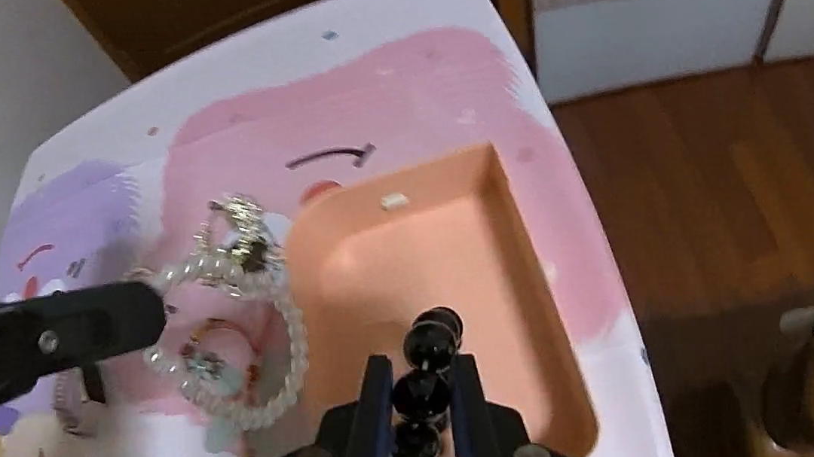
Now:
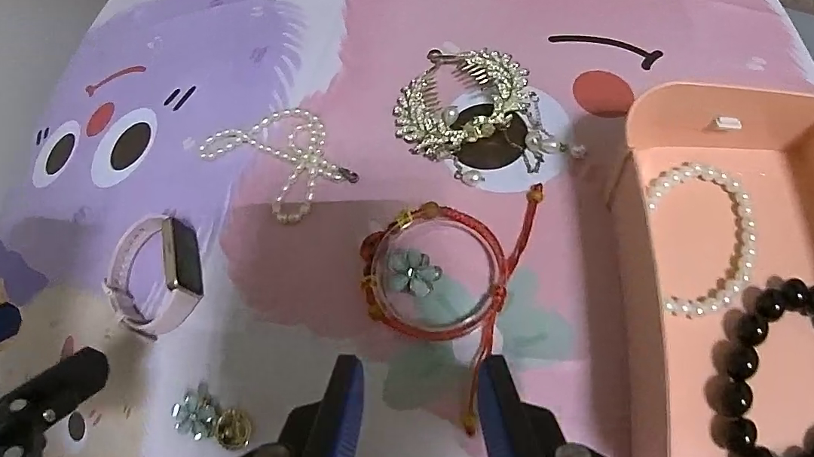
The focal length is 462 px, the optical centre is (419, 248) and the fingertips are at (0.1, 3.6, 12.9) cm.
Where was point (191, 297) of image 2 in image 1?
[98, 406]
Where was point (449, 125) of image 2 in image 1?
[218, 260]
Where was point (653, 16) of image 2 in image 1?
[376, 108]
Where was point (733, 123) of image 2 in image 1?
[399, 199]
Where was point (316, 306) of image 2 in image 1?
[164, 397]
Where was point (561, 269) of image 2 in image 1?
[292, 345]
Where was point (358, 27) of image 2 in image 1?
[172, 191]
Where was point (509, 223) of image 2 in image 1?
[258, 321]
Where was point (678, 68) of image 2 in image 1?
[387, 153]
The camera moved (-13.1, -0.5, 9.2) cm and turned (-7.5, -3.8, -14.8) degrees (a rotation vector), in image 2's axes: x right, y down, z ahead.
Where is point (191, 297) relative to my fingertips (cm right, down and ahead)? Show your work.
Match in image 1: (98, 406)
Lens distortion: too large to triangulate
Depth ≈ 21.1 cm
Right of the camera ≈ -11.5 cm
Down from the camera ≈ 2.5 cm
Offset = (right, down, depth) - fingertips = (-11.5, 2.5, 21.1) - (0.1, 3.6, 12.9) = (-11.6, -1.1, 8.2) cm
Between the fingers? no
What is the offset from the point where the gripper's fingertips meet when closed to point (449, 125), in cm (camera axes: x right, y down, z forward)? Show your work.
Match in image 1: (218, 260)
Lens distortion: too large to triangulate
Depth ≈ 23.3 cm
Right of the camera ≈ 1.6 cm
Down from the camera ≈ -6.4 cm
Offset = (right, down, depth) - fingertips = (1.6, -6.4, 23.3) - (0.1, 3.6, 12.9) = (1.5, -10.0, 10.4) cm
Between the fingers? no
